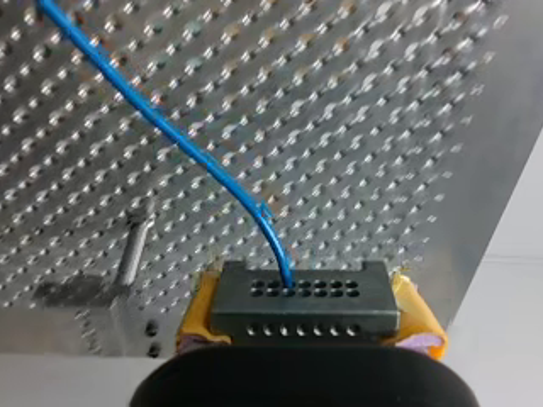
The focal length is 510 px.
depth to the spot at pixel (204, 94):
29.9 centimeters
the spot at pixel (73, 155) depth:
32.7 centimeters
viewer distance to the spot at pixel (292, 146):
32.1 centimeters
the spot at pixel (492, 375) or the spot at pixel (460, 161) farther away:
The spot at pixel (492, 375)
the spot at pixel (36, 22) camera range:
27.6 centimeters
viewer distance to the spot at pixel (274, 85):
29.5 centimeters
